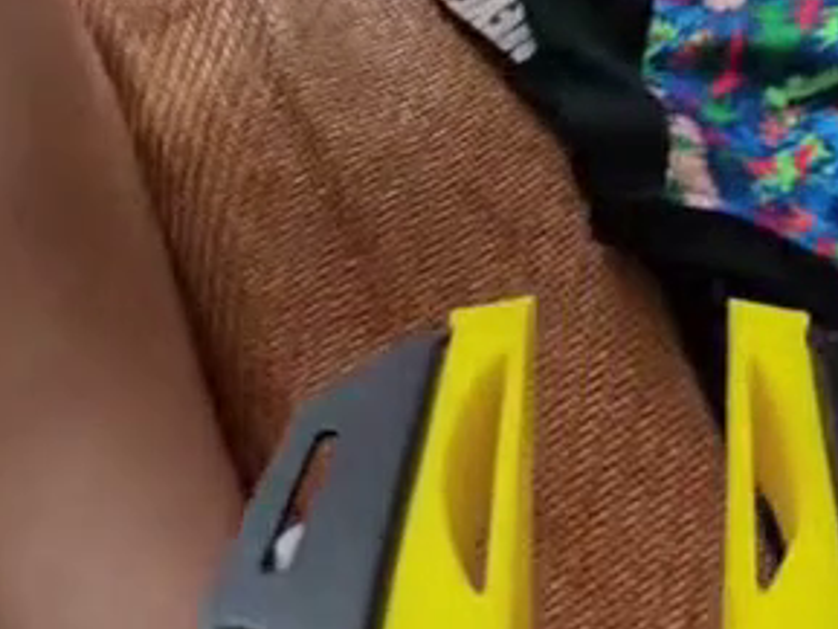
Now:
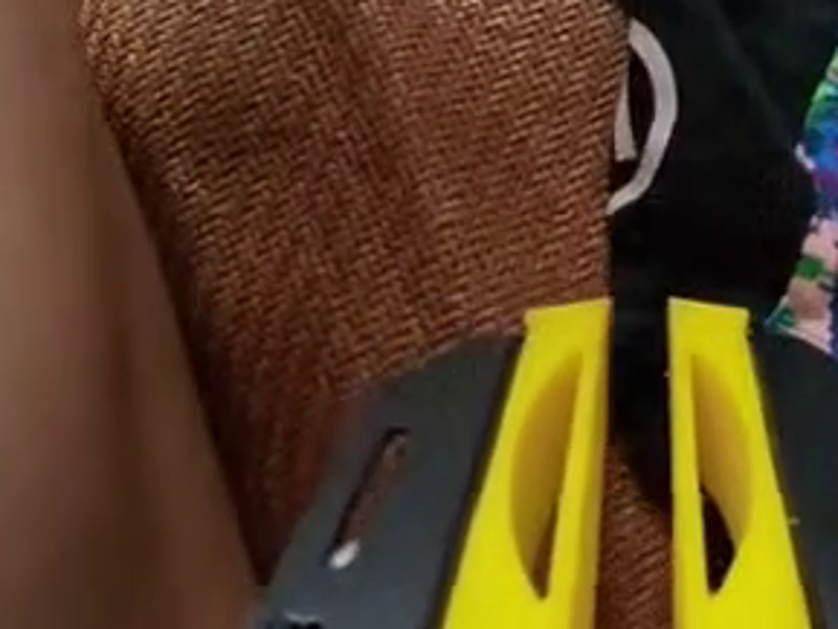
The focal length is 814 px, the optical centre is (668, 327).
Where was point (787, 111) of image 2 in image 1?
[628, 64]
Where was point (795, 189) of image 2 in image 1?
[652, 106]
